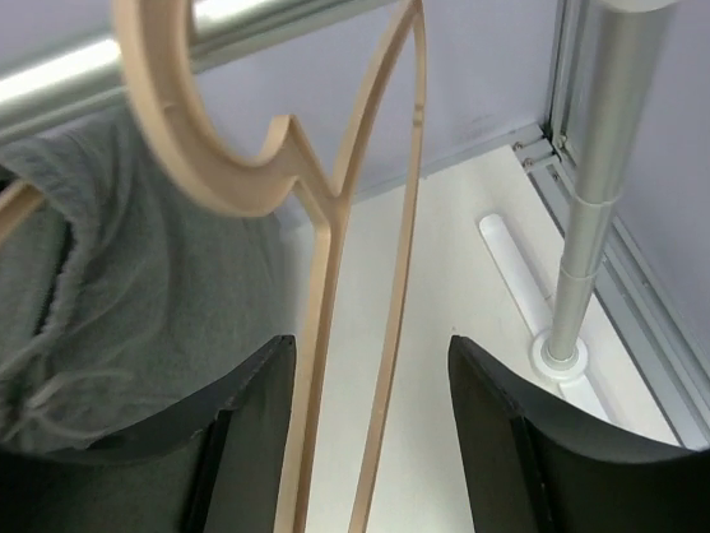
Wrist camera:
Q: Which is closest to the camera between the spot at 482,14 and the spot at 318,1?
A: The spot at 318,1
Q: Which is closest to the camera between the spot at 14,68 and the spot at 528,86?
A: The spot at 14,68
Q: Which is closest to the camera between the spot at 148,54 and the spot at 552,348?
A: The spot at 148,54
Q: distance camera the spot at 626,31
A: About 149 mm
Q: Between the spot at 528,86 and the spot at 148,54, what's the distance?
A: About 602 mm
